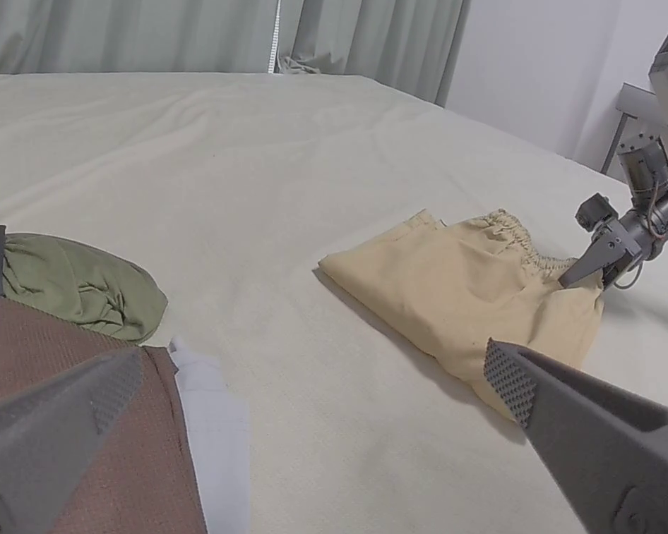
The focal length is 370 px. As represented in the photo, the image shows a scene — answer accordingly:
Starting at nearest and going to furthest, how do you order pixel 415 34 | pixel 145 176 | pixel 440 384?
pixel 440 384 → pixel 145 176 → pixel 415 34

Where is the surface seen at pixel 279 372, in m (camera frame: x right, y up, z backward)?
(-0.040, -0.080, -0.280)

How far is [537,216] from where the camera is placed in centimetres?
60.6

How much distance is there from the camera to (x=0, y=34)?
1.948 feet

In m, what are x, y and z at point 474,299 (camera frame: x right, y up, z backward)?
(0.140, -0.036, -0.363)

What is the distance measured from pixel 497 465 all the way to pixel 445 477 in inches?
1.70

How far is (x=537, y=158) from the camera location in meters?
0.975

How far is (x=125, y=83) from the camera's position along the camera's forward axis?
801 mm

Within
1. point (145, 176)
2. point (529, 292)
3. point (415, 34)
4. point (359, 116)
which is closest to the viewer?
point (529, 292)

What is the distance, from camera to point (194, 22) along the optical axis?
3.206ft

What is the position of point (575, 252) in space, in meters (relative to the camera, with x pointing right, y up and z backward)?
(0.381, 0.006, -0.529)

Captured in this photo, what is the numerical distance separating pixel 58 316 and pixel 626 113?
8.902ft

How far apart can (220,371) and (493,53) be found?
2336 millimetres

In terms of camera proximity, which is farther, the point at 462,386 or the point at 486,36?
the point at 486,36

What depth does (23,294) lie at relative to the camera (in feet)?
0.695

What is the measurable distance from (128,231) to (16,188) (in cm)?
16.8

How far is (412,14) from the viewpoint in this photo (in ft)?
5.338

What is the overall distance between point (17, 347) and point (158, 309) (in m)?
0.112

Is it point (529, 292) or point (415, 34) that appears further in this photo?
point (415, 34)

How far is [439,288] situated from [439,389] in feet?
0.322

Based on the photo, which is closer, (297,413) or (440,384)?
(297,413)

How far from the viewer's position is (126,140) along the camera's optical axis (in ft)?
1.684

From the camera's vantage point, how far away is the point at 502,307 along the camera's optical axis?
1.156ft
